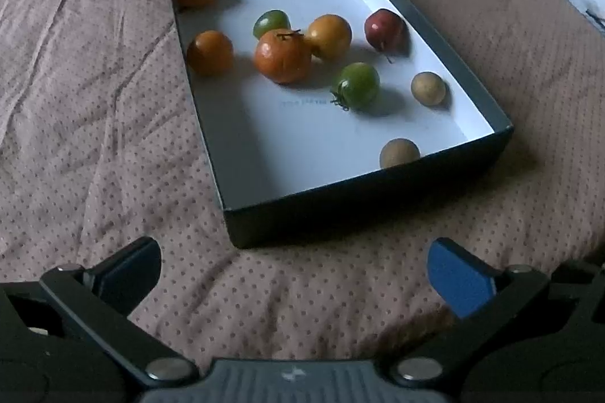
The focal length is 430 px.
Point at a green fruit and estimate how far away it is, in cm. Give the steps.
Pixel: (272, 21)
Endpoints: (253, 28), (287, 17)
Apparent size = √((287 − 253)² + (28 − 17)²) = 36 px
Actual size ≈ 2.8 cm
Distance = focal length × actual size ÷ apparent size = 430 × 2.8 ÷ 36 = 33.4 cm
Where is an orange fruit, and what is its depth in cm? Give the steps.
Pixel: (209, 54)
Endpoints: (186, 53), (233, 53)
Apparent size = 233 − 186 = 47 px
Actual size ≈ 3.5 cm
Distance = focal length × actual size ÷ apparent size = 430 × 3.5 ÷ 47 = 32.0 cm
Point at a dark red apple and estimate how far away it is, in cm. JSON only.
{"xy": [386, 28], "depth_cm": 31.9}
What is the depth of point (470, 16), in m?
0.375
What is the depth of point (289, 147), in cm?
27.5
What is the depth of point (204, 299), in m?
0.207
